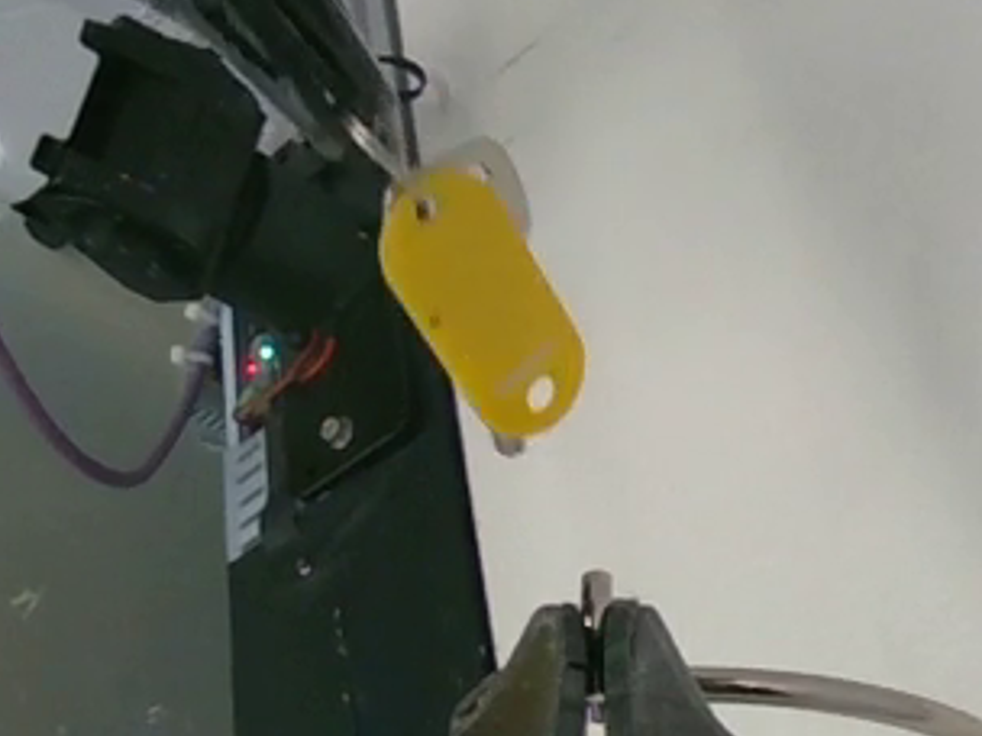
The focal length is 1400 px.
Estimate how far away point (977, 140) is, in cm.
42.5
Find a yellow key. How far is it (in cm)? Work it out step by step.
Pixel: (463, 272)
Edge pixels: (421, 335), (539, 269)
Apparent span = √((539 − 421)² + (335 − 269)²) = 135 px
Physical span ≈ 2.2 cm
Distance from the camera = focal length × physical span / apparent span = 1400 × 2.2 / 135 = 22.8 cm
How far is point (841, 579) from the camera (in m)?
0.402
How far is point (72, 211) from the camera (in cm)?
52.9
